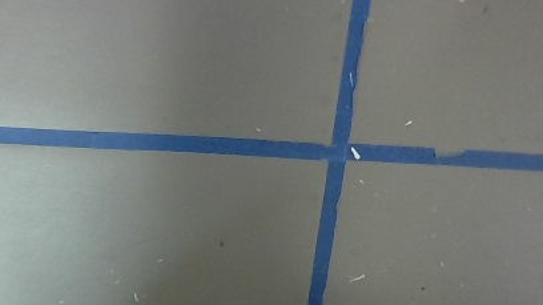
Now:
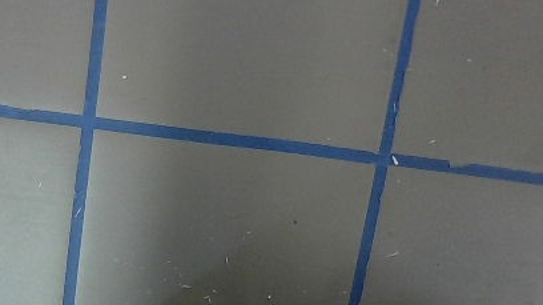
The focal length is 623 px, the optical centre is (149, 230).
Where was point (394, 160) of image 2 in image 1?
[354, 153]
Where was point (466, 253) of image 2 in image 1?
[463, 271]
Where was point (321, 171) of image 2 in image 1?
[251, 174]
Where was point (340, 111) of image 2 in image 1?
[272, 90]
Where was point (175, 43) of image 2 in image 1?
[28, 12]
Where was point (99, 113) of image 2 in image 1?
out of view
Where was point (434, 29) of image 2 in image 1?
out of view
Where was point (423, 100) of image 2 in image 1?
[394, 65]
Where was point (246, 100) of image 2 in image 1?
[138, 85]
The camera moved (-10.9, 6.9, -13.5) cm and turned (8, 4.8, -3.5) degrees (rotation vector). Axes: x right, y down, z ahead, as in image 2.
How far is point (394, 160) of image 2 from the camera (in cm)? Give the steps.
Match in image 1: (354, 153)
Lens distortion: small
With the camera's turn undone = (354, 153) rotated by (-8, -4.8, 3.5) degrees = (298, 252)
Shift in x = 298 - 394 = -96 px
Pixels from centre = 298 - 149 = 149 px
Depth = (focal length * move right - pixels from centre * move ahead) / shift = (623 * (-10.9) - 149 * (-13.5)) / (-96) = (-6790.7 - (-2011.5)) / (-96) = -4779.2 / (-96) = 49.8 cm
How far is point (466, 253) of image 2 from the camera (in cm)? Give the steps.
Match in image 1: (463, 271)
Lens distortion: small
With the camera's turn undone = (463, 271) rotated by (-8, -4.8, 3.5) degrees = (400, 374)
Shift in y = 374 - 253 = 121 px
Pixels from centre = 374 - 230 = 144 px
Depth = (focal length * move down - pixels from centre * move ahead) / shift = (623 * 6.9 - 144 * (-13.5)) / 121 = (4298.7 - (-1944)) / 121 = 6242.7 / 121 = 51.6 cm
